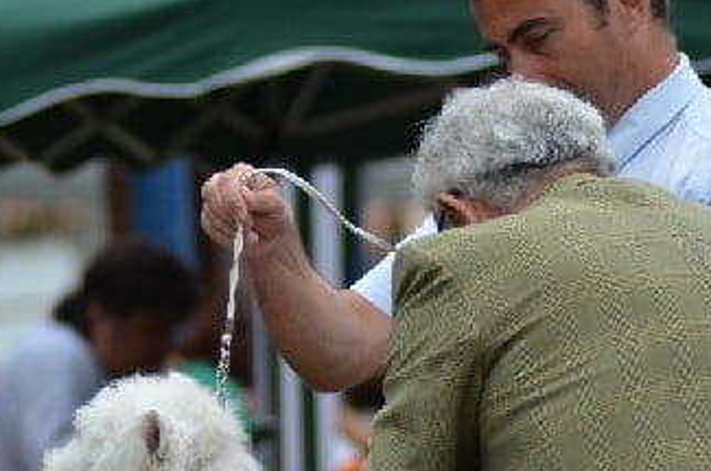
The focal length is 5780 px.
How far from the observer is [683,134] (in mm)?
9378

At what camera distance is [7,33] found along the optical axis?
52.0 ft

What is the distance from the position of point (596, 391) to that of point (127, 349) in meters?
9.39

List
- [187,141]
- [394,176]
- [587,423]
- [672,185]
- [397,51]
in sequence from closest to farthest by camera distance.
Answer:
[587,423] < [672,185] < [397,51] < [187,141] < [394,176]

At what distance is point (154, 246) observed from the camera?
55.0ft

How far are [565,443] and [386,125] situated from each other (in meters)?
13.3

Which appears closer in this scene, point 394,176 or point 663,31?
point 663,31

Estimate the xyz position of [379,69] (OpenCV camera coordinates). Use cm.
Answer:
(6, -44, 1531)

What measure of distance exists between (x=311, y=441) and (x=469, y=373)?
42.6 feet

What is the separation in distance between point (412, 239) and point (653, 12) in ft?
4.20

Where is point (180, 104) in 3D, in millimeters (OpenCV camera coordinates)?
(-581, -436, 19198)

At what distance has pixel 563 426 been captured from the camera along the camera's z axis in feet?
23.9

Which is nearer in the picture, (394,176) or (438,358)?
(438,358)

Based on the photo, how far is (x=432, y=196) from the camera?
8.00m

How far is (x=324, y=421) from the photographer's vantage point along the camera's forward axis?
20.4 metres

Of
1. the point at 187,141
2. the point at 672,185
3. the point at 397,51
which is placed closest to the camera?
the point at 672,185

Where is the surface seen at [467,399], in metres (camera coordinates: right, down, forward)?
(0.14, 0.21, 7.41)

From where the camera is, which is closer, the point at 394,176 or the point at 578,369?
the point at 578,369

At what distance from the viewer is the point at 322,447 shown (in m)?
20.4

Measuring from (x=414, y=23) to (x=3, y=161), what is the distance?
3.82 meters

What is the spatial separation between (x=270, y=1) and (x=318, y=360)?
6.05m

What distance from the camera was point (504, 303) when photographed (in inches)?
291

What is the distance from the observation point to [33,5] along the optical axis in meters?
16.0
